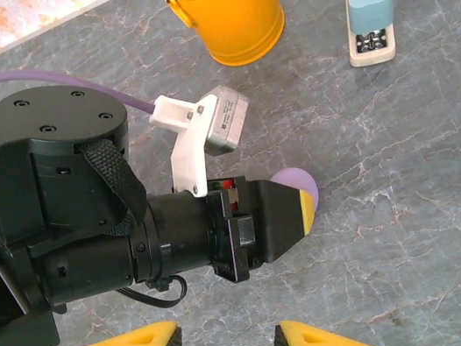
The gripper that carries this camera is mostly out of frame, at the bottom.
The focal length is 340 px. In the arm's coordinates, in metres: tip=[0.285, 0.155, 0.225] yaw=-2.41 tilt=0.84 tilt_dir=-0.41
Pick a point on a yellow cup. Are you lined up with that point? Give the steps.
Yellow cup: at (239, 31)
Spot straight below the gripper: (337, 318)
Offset right in the picture: about -0.061 m
Offset up in the picture: about 0.267 m
Picture right, in the arm's axes = (cos(yaw), sin(yaw)) = (cos(-2.41), sin(-2.41)) = (-0.744, -0.668)
Picture up, in the arm's axes = (-sin(yaw), cos(yaw)) = (0.668, -0.744)
Move = offset right * picture right + offset up * picture up = -0.061 * (-0.744, -0.668) + 0.267 * (0.668, -0.744) = (0.224, -0.158) m
Goal = tip + move = (0.285, 0.155) + (0.224, -0.158) = (0.509, -0.003) m
Length of the move = sqrt(0.224^2 + (-0.158)^2) = 0.274 m
Lined up (within 0.02 m)? 0.274 >= 0.02, so no
